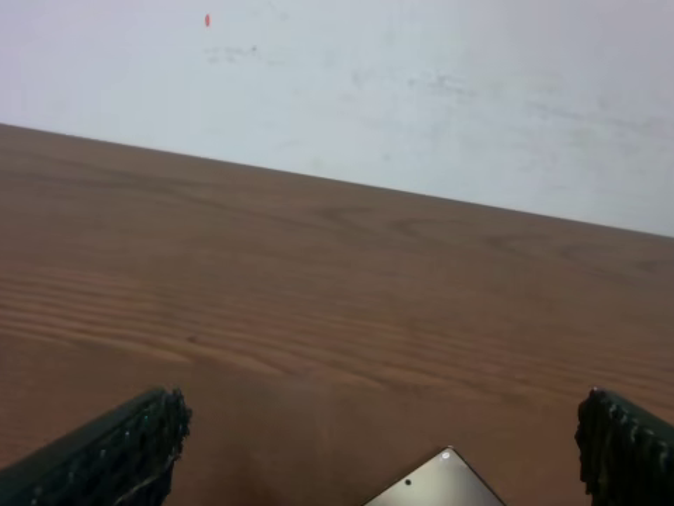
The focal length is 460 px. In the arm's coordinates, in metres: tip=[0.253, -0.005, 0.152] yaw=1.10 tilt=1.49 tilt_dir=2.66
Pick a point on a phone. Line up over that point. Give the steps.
Phone: pixel (444, 484)
Going straight down, the gripper lands: below the image
Offset right in the image ≈ 0.064 m
Offset up in the image ≈ 0.089 m
Image right, in the arm's axes = (cos(yaw), sin(yaw)) = (cos(1.10), sin(1.10)) = (0.454, 0.891)
Image up, in the arm's axes = (-sin(yaw), cos(yaw)) = (-0.891, 0.454)
Move = offset right · image right + offset up · image up = 0.064 · (0.454, 0.891) + 0.089 · (-0.891, 0.454) = (-0.050, 0.097) m
New position = tip + move = (0.253, -0.005) + (-0.050, 0.097) = (0.203, 0.092) m
Distance to move = √((-0.050)² + 0.097²) = 0.109 m
Lined up to begin with (within 0.02 m)? 0.109 ≥ 0.02, so no
